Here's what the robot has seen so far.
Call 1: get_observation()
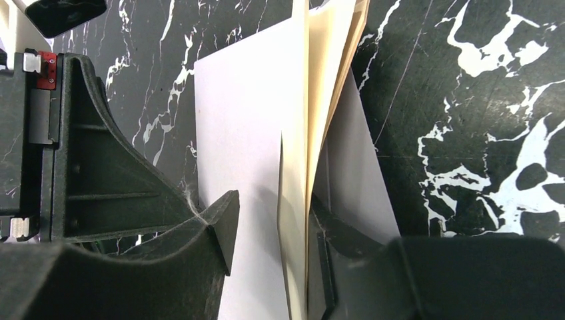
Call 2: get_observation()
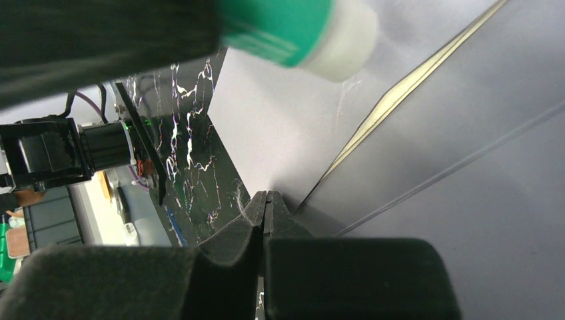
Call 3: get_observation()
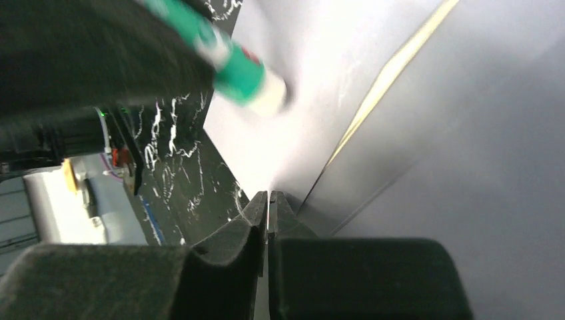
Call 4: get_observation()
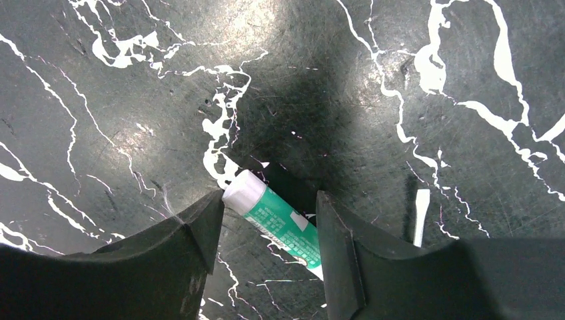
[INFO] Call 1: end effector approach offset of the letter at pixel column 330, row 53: 25mm
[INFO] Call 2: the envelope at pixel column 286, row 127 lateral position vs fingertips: right 10mm
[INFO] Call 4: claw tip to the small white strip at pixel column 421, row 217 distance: 83mm
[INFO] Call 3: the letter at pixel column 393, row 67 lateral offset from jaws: right 44mm
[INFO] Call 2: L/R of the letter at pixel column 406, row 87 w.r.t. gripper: right
